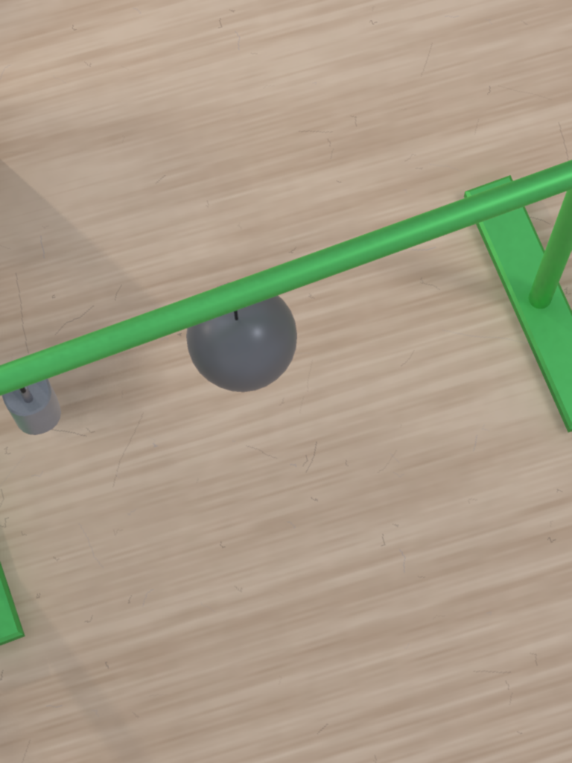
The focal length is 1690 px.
Which of the two, pixel (483, 229) or the ball seen at (245, 346), is further from the camera?
Answer: Pixel (483, 229).
Looking at this photo, would you say pixel (357, 341) is nearer to the camera than the plug seen at (34, 407)?
Answer: No.
Range to pixel (176, 155)?
Answer: Approx. 104.7cm.
Along the viewing direction, how far away is pixel (496, 244)?
Answer: Approx. 101.4cm.
Does pixel (396, 266) fall at a range of less than 200cm from the camera?
Answer: Yes.
From the camera, how far is pixel (380, 693)?
Answer: Approx. 95.0cm.
I need to know if pixel (502, 233) is closer than 60cm to the camera.
Answer: No.
Q: distance between the ball seen at (245, 346) and pixel (176, 155)?
Answer: Approx. 24.7cm.
